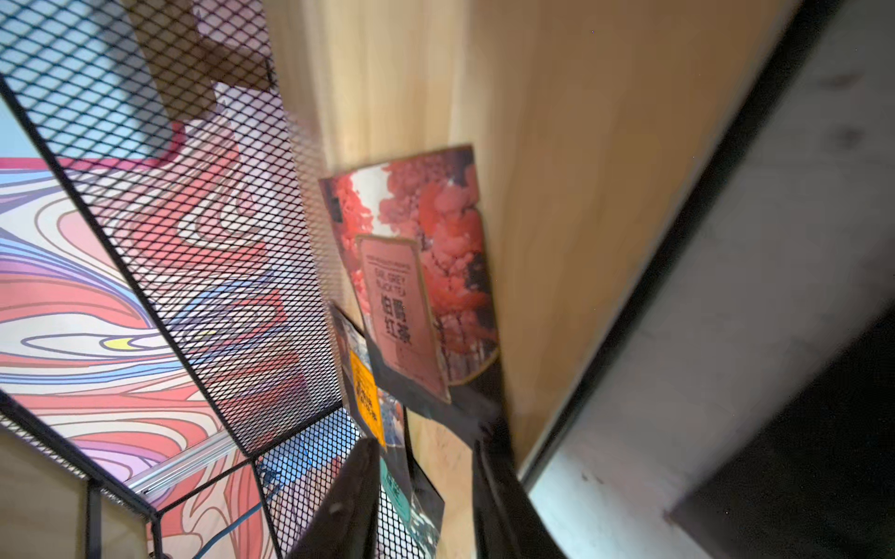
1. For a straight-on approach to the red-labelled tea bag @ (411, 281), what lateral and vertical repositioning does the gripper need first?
For the TCP to aim directly at the red-labelled tea bag, the required in-plane correction is 0.8 centimetres left and 4.2 centimetres up.
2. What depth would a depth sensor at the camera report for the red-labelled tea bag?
The distance between the lens and the red-labelled tea bag is 10.1 centimetres.
